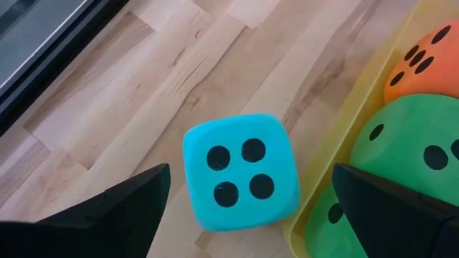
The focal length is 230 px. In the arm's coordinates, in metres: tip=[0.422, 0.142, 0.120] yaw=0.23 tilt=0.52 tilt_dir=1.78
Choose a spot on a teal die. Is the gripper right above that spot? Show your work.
Teal die: at (241, 173)
Spot straight below the gripper: (245, 171)
Gap right in the image ≈ -0.003 m
Gap up in the image ≈ -0.001 m
Image right, in the arm's axes = (cos(yaw), sin(yaw)) = (cos(0.23), sin(0.23)) = (0.974, 0.228)
Image up, in the arm's axes = (-sin(yaw), cos(yaw)) = (-0.228, 0.974)
Move = gap right × image right + gap up × image up = -0.003 × (0.974, 0.228) + (-0.001) × (-0.228, 0.974) = (-0.003, -0.002) m
New position = tip + move = (0.422, 0.142) + (-0.003, -0.002) = (0.419, 0.140) m
Distance to move = √((-0.003)² + (-0.002)²) = 0.004 m
Lined up (within 0.02 m)? 0.004 < 0.02, so yes
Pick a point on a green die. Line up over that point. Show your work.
Green die: at (405, 150)
Spot straight below the gripper: (245, 171)
Gap right in the image ≈ 0.115 m
Gap up in the image ≈ 0.015 m
Image right, in the arm's axes = (cos(yaw), sin(yaw)) = (cos(0.23), sin(0.23)) = (0.974, 0.228)
Image up, in the arm's axes = (-sin(yaw), cos(yaw)) = (-0.228, 0.974)
Move = gap right × image right + gap up × image up = 0.115 × (0.974, 0.228) + 0.015 × (-0.228, 0.974) = (0.109, 0.041) m
New position = tip + move = (0.422, 0.142) + (0.109, 0.041) = (0.531, 0.183) m
Distance to move = √(0.109² + 0.041²) = 0.116 m
Lined up already (within 0.02 m)? 0.116 ≥ 0.02, so no
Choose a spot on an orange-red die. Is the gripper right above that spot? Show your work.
Orange-red die: at (424, 74)
Spot straight below the gripper: (245, 171)
Gap right in the image ≈ 0.154 m
Gap up in the image ≈ 0.081 m
Image right, in the arm's axes = (cos(yaw), sin(yaw)) = (cos(0.23), sin(0.23)) = (0.974, 0.228)
Image up, in the arm's axes = (-sin(yaw), cos(yaw)) = (-0.228, 0.974)
Move = gap right × image right + gap up × image up = 0.154 × (0.974, 0.228) + 0.081 × (-0.228, 0.974) = (0.132, 0.114) m
New position = tip + move = (0.422, 0.142) + (0.132, 0.114) = (0.554, 0.256) m
Distance to move = √(0.132² + 0.114²) = 0.174 m
Lined up (within 0.02 m)? 0.174 ≥ 0.02, so no
